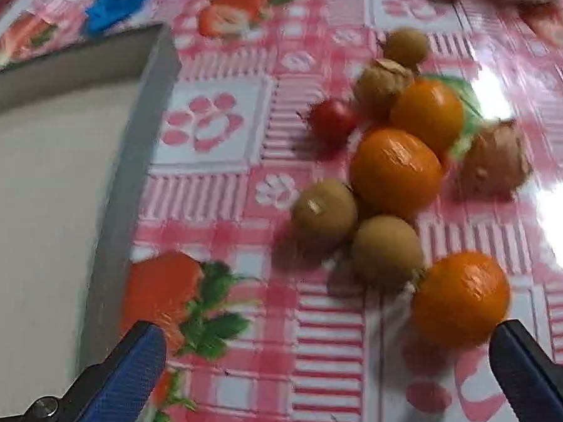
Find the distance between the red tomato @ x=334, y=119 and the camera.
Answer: 17.2 cm
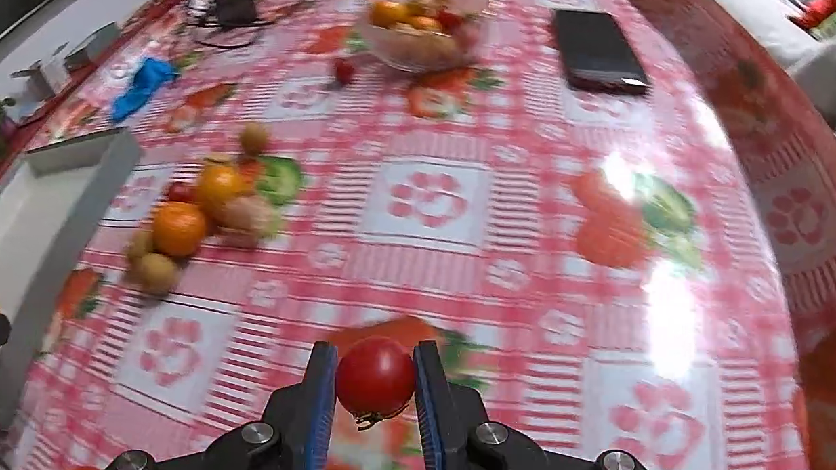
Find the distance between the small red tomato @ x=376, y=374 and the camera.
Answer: 10.3 cm
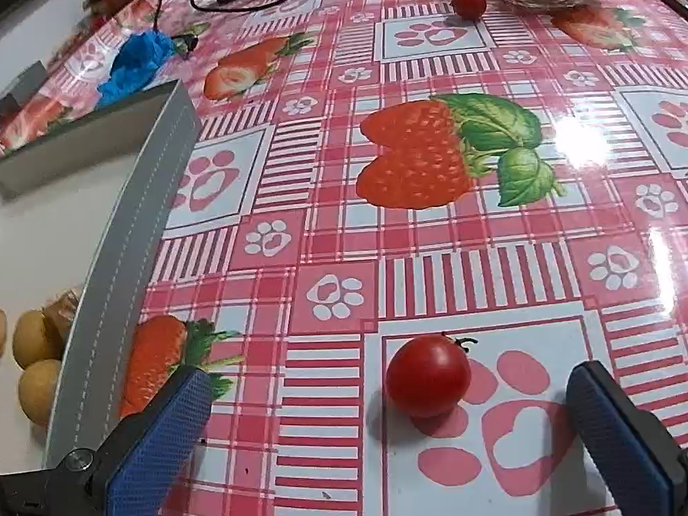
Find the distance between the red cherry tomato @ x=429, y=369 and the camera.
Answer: 10.3 cm
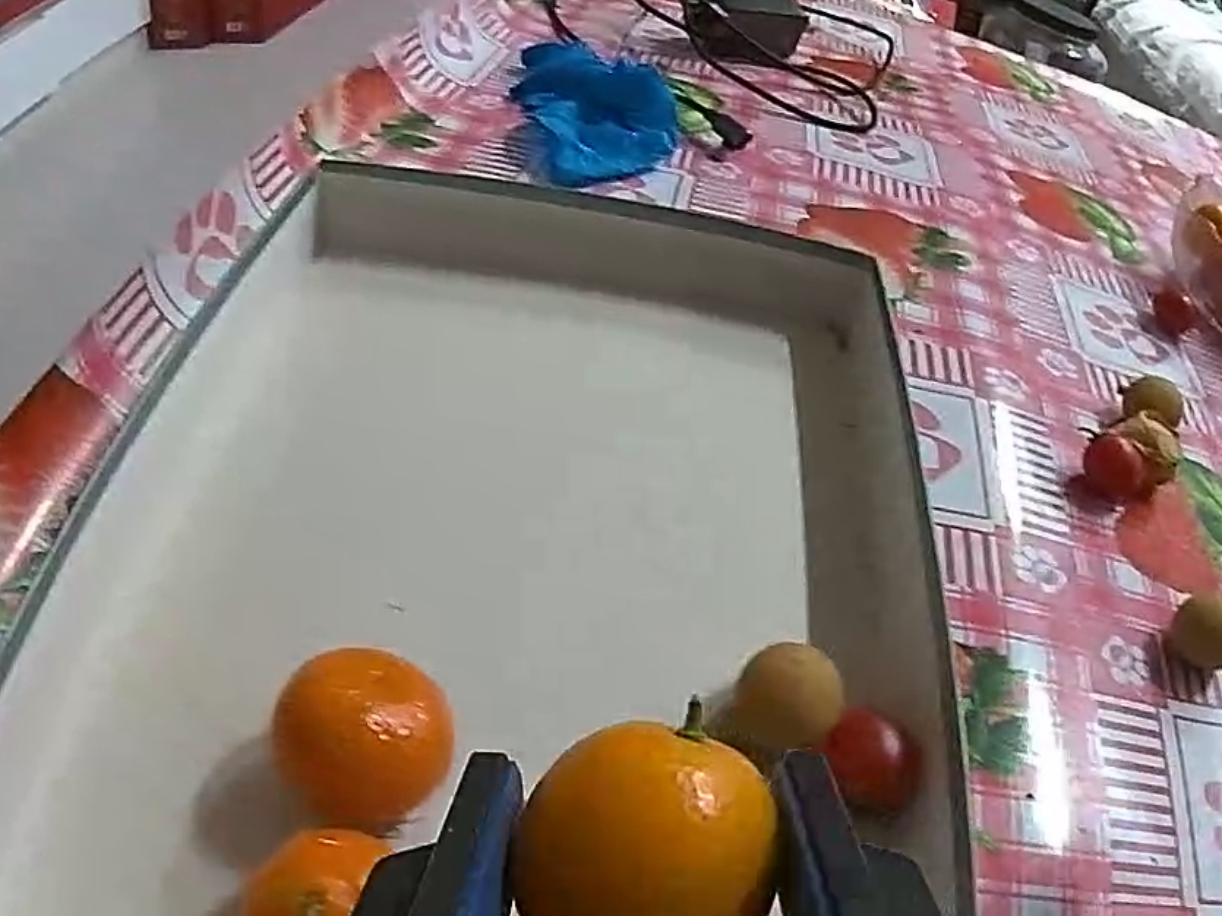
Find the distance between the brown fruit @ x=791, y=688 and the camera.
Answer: 19.7 cm
